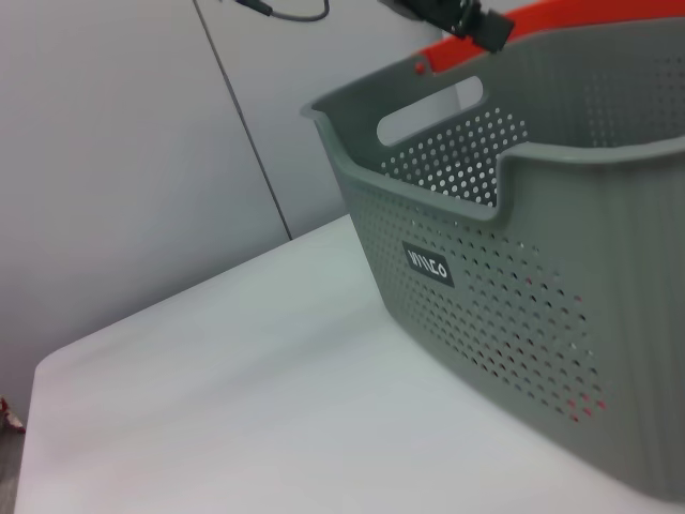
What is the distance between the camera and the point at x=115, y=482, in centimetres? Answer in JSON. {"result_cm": 49.9}
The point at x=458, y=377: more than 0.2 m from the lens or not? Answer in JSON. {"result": true}
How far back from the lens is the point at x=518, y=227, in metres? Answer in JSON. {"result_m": 0.295}
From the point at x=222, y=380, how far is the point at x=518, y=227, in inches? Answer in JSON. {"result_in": 14.2}
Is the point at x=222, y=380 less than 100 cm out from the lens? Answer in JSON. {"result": true}
